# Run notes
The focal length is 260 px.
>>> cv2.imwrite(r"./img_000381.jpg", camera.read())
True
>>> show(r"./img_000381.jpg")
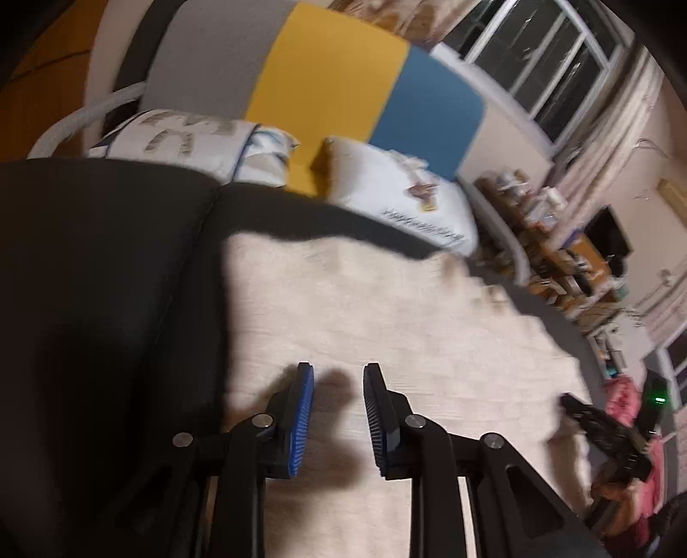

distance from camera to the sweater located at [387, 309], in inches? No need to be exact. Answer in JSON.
{"answer_in": 7}
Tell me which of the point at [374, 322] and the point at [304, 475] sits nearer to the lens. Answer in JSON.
{"answer": "point at [304, 475]"}
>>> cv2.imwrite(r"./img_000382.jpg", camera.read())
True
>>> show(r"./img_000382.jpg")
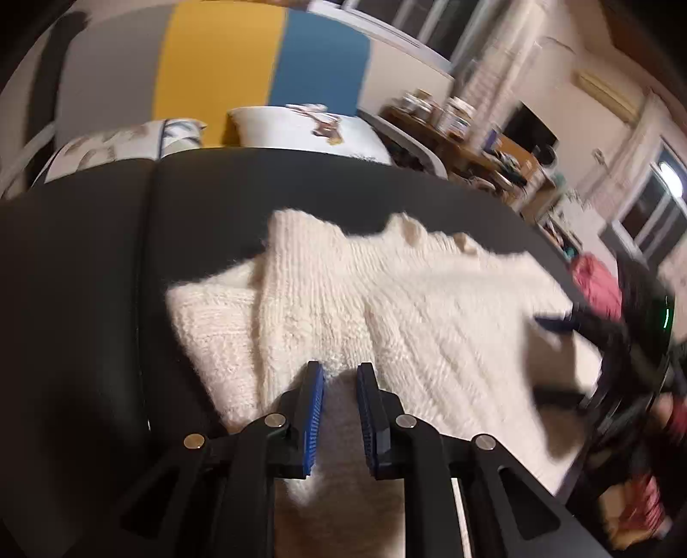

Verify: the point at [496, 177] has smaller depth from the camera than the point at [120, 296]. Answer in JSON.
{"answer": false}
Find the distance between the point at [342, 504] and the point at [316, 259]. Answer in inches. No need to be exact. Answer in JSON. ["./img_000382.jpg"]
{"answer_in": 5}
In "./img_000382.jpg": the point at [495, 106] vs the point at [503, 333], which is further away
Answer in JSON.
{"answer": "point at [495, 106]"}
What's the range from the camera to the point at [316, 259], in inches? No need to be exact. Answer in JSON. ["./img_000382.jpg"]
{"answer_in": 6}
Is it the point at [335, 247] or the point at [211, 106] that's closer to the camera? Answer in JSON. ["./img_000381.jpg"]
{"answer": "point at [335, 247]"}
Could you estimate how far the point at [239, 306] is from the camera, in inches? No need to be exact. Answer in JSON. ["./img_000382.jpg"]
{"answer_in": 5}
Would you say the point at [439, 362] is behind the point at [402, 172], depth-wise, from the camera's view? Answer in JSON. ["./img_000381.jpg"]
{"answer": false}
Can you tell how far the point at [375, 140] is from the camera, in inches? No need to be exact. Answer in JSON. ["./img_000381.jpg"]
{"answer_in": 27}
